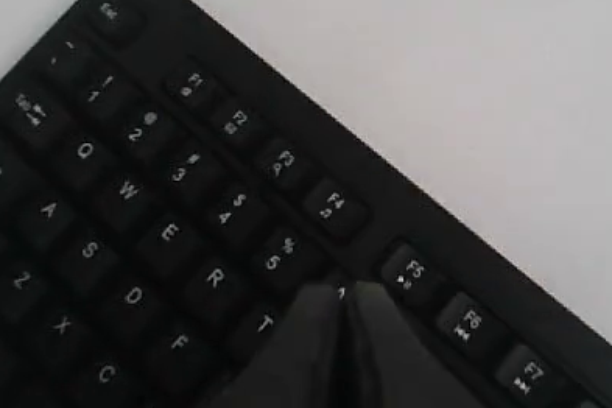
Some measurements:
jaw tip to the keyboard @ <80, 267> distance ... 0.121 metres
